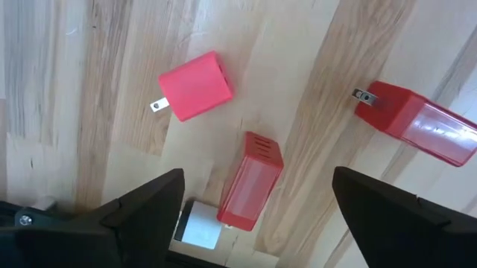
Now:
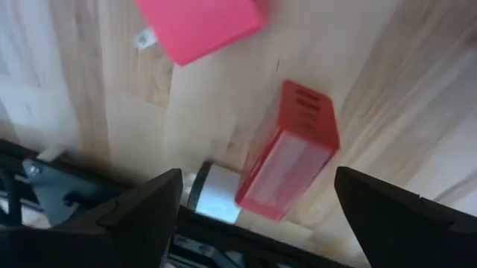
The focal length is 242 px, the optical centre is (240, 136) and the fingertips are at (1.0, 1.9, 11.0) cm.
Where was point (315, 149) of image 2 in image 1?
[269, 168]
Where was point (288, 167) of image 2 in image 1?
[253, 182]
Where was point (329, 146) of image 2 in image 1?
[277, 165]
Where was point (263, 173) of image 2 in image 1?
[238, 188]
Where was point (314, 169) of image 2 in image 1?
[270, 181]
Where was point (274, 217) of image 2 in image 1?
[248, 228]
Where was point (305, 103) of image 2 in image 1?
[260, 143]
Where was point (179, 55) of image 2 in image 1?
[182, 113]
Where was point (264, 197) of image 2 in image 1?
[239, 209]
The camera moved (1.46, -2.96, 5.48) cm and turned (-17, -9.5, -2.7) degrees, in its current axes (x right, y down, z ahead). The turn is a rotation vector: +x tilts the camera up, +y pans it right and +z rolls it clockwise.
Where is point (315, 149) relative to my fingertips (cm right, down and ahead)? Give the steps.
In image 1: (269, 168)
Lens distortion: small
Without the rotation = (269, 168) rotated by (17, 9.5, 2.7) degrees = (312, 98)
Shift in y = 98 - 149 = -51 px
Pixels from centre = 98 - 136 = -38 px
Depth = (focal length * move down - pixels from centre * move ahead) / shift = (242 * (-2.96) - (-38) * 5.48) / (-51) = (-716.32 - (-208.24)) / (-51) = -508.08 / (-51) = 10.0 cm
Right of the camera = (x - centre x) * depth / focal length = (315 - 240) * 10.0 / 242 = 3.1 cm
Down from the camera = (y - centre y) * depth / focal length = (149 - 136) * 10.0 / 242 = 0.5 cm
From the fingertips = (right, down, depth) - fingertips = (3.1, 0.5, 10.0) - (1.0, 1.9, 11.0) = (2.1, -1.4, -1.0) cm
Between the fingers? maybe
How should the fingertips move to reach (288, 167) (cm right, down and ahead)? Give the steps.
In image 1: (253, 182)
Lens distortion: small
Without the rotation = (253, 182) rotated by (17, 9.5, 2.7) degrees = (293, 111)
Shift in y = 111 - 167 = -56 px
Pixels from centre = 111 - 136 = -25 px
Depth = (focal length * move down - pixels from centre * move ahead) / shift = (242 * (-2.96) - (-25) * 5.48) / (-56) = (-716.32 - (-137)) / (-56) = -579.32 / (-56) = 10.3 cm
Right of the camera = (x - centre x) * depth / focal length = (288 - 240) * 10.3 / 242 = 2.0 cm
Down from the camera = (y - centre y) * depth / focal length = (167 - 136) * 10.3 / 242 = 1.3 cm
From the fingertips = (right, down, depth) - fingertips = (2.0, 1.3, 10.3) - (1.0, 1.9, 11.0) = (1.0, -0.6, -0.7) cm
Between the fingers? yes
